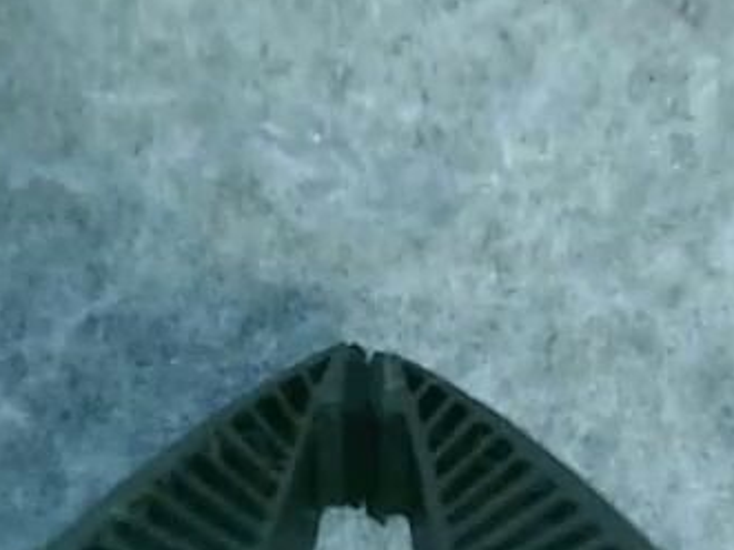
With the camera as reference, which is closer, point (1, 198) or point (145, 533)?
point (145, 533)

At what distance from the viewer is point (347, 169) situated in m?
0.147

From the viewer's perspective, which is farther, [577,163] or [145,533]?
[577,163]

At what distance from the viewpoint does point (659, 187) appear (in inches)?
5.65

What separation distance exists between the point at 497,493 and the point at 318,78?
0.072 metres

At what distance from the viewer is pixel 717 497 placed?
13.8 cm

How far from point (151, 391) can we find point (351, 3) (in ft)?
0.210

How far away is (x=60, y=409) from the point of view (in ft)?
0.477

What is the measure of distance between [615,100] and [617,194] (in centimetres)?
1.4

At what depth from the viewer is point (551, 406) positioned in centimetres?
14.1

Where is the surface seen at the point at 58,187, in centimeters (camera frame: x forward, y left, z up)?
(14.9, 4.5, 1.3)

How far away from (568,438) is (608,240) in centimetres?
2.9

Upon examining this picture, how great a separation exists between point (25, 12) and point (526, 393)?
0.094 m

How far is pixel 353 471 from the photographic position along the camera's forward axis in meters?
0.120

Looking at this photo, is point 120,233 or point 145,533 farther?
point 120,233

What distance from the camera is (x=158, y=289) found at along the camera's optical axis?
14.7 cm

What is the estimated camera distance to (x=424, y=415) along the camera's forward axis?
11.9 cm

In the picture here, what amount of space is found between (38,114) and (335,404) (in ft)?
0.227

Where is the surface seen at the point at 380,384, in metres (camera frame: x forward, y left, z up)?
(0.124, -0.002, -0.013)

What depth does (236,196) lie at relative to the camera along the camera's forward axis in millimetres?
147

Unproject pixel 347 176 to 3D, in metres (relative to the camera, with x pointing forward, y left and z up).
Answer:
(0.147, 0.003, 0.015)
